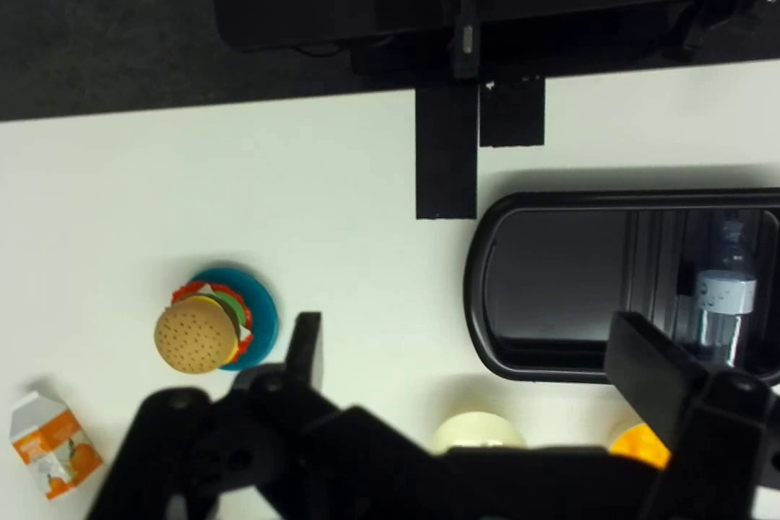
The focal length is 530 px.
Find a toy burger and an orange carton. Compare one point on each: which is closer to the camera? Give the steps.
Toy burger: at (197, 336), depth ≈ 43.7 cm
Orange carton: at (57, 448), depth ≈ 52.0 cm
Comparison: 43.7 < 52.0
Closer: toy burger
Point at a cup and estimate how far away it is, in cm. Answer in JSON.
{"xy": [477, 429], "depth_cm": 46.1}
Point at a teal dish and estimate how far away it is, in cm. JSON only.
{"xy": [266, 318], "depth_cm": 48.3}
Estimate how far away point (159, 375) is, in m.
0.53
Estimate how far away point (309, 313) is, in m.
0.15
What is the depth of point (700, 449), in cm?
8.7
